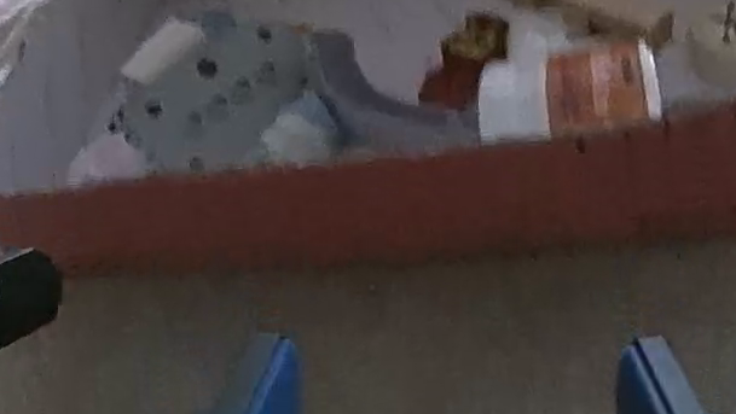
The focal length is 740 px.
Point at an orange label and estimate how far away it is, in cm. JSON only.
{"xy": [593, 91], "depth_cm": 16.9}
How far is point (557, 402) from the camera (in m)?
0.167
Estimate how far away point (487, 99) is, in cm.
17.7
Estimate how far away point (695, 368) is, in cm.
16.3
